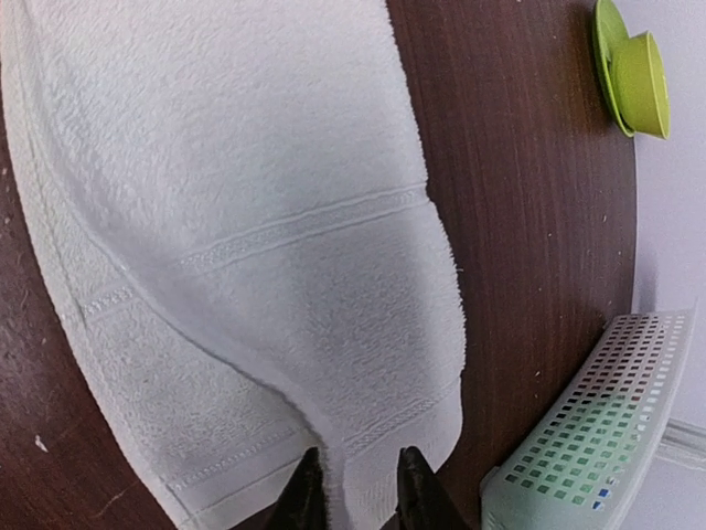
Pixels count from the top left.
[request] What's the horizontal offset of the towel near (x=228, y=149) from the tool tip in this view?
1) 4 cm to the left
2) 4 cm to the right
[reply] 1
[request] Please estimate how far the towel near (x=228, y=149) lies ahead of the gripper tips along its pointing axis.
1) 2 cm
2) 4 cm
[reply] 2
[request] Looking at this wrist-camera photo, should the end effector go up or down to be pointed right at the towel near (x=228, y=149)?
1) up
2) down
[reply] 1
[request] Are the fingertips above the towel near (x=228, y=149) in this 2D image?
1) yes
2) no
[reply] 2
